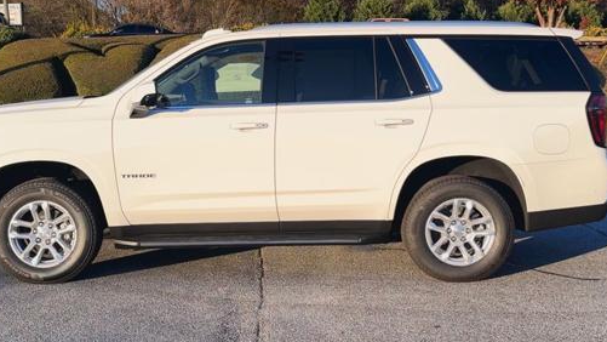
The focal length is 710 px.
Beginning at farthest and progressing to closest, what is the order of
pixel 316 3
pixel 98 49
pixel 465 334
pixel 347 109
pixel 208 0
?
pixel 208 0 > pixel 316 3 > pixel 98 49 > pixel 347 109 > pixel 465 334

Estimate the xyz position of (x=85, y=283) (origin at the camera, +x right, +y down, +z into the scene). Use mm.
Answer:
(-1693, 870, 5502)

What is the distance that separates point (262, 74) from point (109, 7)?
2809 centimetres

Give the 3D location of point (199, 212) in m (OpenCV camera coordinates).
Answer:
(-0.78, 0.31, 5.30)

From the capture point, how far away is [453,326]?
15.1ft

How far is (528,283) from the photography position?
551cm

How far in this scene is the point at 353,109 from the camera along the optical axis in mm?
5289

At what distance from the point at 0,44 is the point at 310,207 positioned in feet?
51.5

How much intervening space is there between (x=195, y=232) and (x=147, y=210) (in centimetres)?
40

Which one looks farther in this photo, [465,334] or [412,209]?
[412,209]

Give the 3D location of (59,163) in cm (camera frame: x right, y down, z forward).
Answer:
(-183, -6, 530)

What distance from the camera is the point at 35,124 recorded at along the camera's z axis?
523cm

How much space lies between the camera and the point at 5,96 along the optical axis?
50.2 feet

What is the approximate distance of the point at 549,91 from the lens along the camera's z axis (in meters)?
5.43

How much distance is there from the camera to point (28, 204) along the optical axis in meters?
5.33

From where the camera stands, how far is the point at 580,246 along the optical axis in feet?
21.5

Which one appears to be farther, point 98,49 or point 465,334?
point 98,49

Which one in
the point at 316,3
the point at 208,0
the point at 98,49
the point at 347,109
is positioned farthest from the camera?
the point at 208,0

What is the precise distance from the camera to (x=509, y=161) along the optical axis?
536cm

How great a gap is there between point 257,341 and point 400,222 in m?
1.75

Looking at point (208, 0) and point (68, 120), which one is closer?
point (68, 120)

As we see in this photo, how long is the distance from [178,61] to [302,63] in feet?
3.09

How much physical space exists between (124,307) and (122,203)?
789 mm
